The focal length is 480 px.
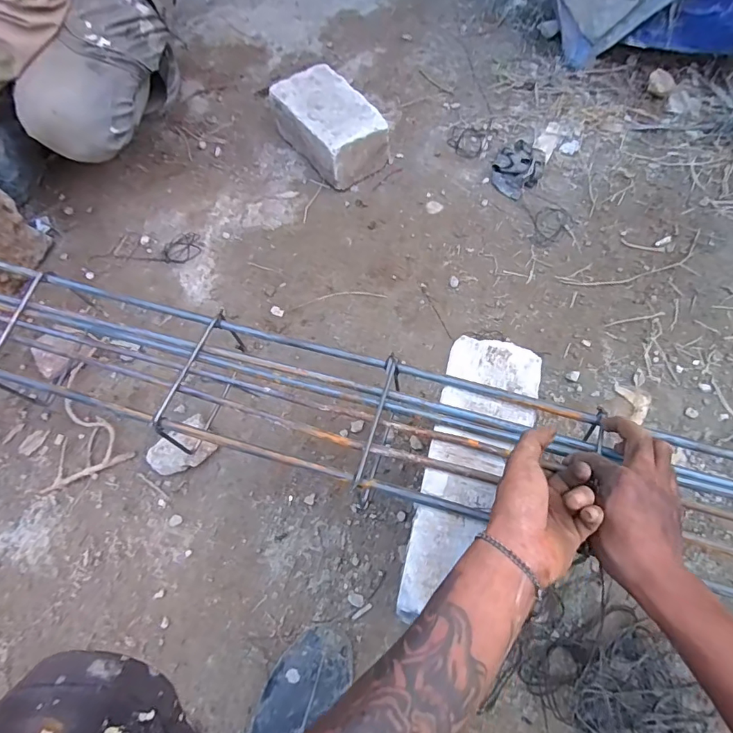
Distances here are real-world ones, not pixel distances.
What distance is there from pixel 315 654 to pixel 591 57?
122.8 centimetres

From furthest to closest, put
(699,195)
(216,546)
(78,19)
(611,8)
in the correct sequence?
(611,8), (699,195), (78,19), (216,546)

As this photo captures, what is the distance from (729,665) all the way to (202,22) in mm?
1506

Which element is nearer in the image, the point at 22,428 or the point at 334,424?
the point at 334,424

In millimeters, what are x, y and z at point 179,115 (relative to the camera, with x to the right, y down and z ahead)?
(-390, -532, 1071)

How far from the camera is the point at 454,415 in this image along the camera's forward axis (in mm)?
466

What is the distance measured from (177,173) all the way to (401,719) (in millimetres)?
1019

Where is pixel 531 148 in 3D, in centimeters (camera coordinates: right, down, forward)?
(32.0, -41.6, 89.7)

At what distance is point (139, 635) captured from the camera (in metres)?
0.613

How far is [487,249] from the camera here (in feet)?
2.720

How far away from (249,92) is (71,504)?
2.953 feet

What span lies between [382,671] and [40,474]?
65.9 centimetres

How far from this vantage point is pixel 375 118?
86.9 centimetres

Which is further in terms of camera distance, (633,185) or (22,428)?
(633,185)

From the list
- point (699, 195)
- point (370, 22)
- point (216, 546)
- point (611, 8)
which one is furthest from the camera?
point (370, 22)

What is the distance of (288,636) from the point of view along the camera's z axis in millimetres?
578

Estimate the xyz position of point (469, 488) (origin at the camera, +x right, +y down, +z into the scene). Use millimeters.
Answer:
(99, 116, 440)

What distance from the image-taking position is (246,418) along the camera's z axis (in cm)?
72.0

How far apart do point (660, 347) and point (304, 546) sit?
2.001 ft

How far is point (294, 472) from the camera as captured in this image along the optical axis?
0.681m

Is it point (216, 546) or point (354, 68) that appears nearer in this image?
point (216, 546)

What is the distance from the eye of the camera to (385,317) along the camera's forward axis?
0.787 m

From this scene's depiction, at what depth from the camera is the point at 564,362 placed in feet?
2.334
